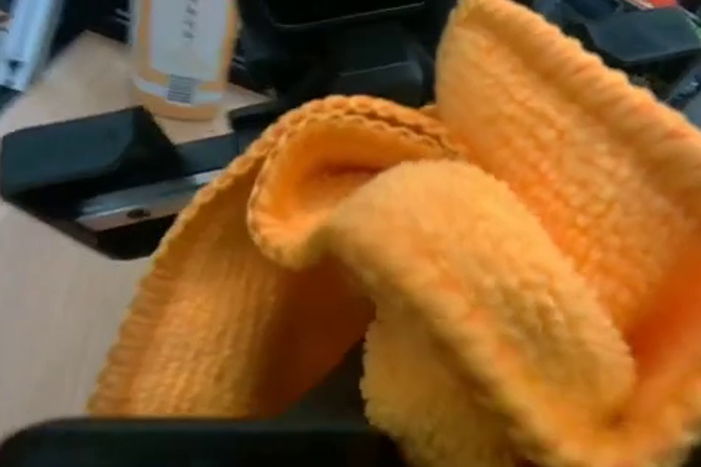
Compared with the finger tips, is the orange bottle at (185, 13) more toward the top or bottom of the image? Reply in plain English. The orange bottle at (185, 13) is closer to the top edge than the finger tips.
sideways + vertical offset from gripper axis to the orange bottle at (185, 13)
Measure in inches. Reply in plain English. It needs 6.7 in to the left and 3.3 in up.
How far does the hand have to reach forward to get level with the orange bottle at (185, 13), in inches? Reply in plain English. The orange bottle at (185, 13) is 10.9 in ahead.
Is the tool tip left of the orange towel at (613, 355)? Yes.
